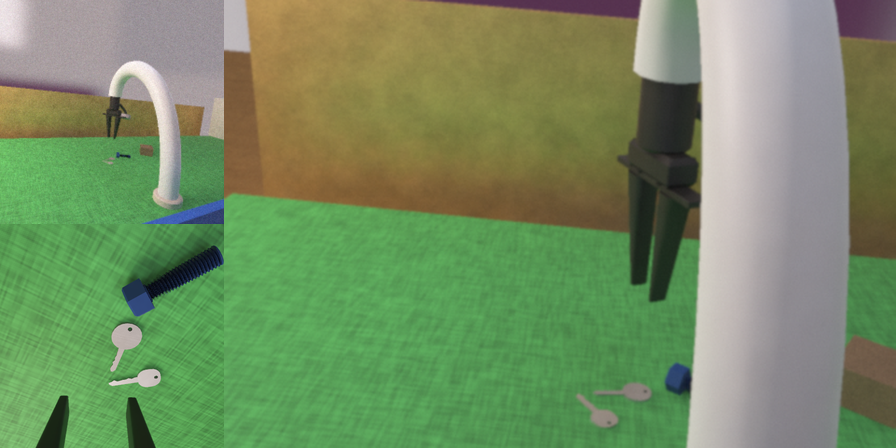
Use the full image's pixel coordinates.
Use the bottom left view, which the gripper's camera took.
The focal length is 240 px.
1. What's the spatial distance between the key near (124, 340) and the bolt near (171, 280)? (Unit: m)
~0.070 m
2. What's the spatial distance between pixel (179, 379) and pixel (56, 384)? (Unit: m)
~0.129 m
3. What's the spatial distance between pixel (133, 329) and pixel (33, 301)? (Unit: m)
~0.090 m
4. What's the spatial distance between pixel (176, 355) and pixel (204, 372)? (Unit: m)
~0.039 m
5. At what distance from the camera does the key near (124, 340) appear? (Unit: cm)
~22.1 cm
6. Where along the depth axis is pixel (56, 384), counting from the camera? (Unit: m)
~0.249 m
